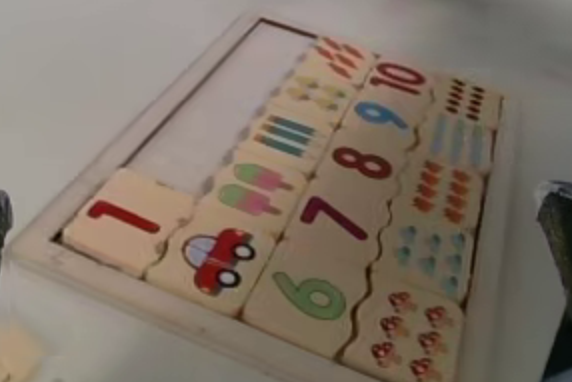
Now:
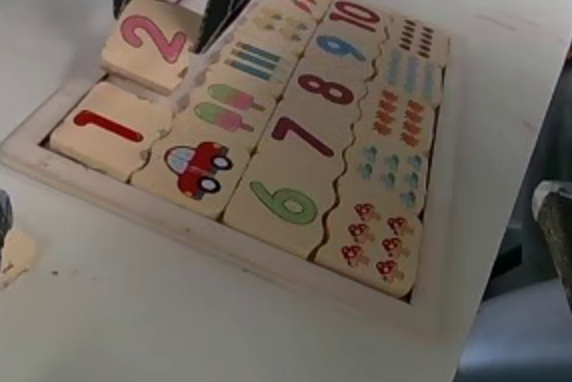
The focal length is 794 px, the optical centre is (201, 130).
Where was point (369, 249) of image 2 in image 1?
[402, 346]
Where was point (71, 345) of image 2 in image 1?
out of view
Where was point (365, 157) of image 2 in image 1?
[402, 238]
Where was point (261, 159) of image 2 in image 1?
[287, 245]
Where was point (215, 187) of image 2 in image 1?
[234, 280]
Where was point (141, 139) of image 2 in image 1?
[157, 229]
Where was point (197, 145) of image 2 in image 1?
[218, 233]
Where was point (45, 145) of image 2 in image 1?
[57, 240]
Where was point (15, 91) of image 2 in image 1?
[32, 181]
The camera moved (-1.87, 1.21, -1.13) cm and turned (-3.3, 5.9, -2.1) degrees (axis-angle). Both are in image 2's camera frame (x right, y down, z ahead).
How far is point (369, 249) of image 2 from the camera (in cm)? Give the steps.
Same point in image 1: (402, 346)
Lens distortion: small
Without the rotation = (402, 346) rotated by (3.3, -5.9, 2.1) degrees = (308, 299)
Parallax in x = 308 - 369 = -61 px
Pixels from centre = 308 - 201 = 107 px
Depth = (focal length * move right - pixels from centre * move ahead) / parallax = (794 * (-1.87) - 107 * (-1.13)) / (-61) = (-1484.78 - (-120.91)) / (-61) = -1363.87 / (-61) = 22.4 cm
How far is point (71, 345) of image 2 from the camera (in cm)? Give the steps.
Same point in image 1: out of view, so can't triangulate
Estimated depth: about 18.0 cm
